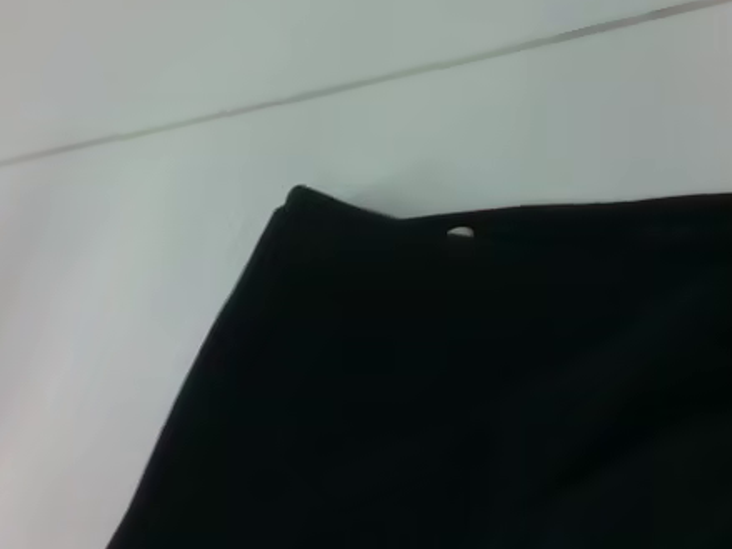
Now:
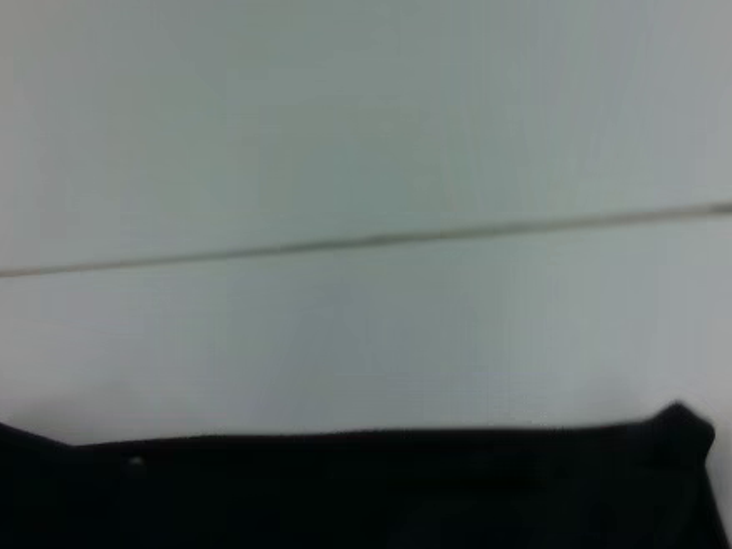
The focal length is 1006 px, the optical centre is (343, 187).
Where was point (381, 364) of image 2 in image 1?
[677, 122]
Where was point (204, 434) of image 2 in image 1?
[517, 201]
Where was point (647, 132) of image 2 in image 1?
out of view
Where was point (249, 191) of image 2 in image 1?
out of view
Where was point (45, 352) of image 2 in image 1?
[368, 151]
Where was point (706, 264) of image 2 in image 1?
out of view
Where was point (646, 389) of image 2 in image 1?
out of view
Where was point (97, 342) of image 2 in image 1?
[411, 137]
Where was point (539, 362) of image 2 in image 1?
out of view
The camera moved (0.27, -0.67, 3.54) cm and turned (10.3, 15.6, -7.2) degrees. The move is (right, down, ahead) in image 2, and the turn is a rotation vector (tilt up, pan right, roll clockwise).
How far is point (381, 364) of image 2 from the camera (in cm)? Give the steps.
Match in image 1: (677, 122)
Lens distortion: small
Without the rotation = (677, 122) rotated by (-10.3, -15.6, 7.2) degrees = (387, 327)
Parallax in y = 327 − 364 = -37 px
Pixels from centre = 327 − 187 = 140 px
Depth = (focal length × move down − pixels from centre × move ahead) ÷ parallax = (1006 × (-0.67) − 140 × 3.54) ÷ (-37) = (-674.02 − 495.6) ÷ (-37) = -1169.62 ÷ (-37) = 31.6 cm
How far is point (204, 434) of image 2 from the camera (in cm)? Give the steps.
Match in image 1: (517, 201)
Lens distortion: small
Without the rotation = (517, 201) rotated by (-10.3, -15.6, 7.2) degrees = (227, 389)
Parallax in y = 389 − 434 = -45 px
Pixels from centre = 389 − 187 = 202 px
Depth = (focal length × move down − pixels from centre × move ahead) ÷ parallax = (1006 × (-0.67) − 202 × 3.54) ÷ (-45) = (-674.02 − 715.08) ÷ (-45) = -1389.1 ÷ (-45) = 30.9 cm
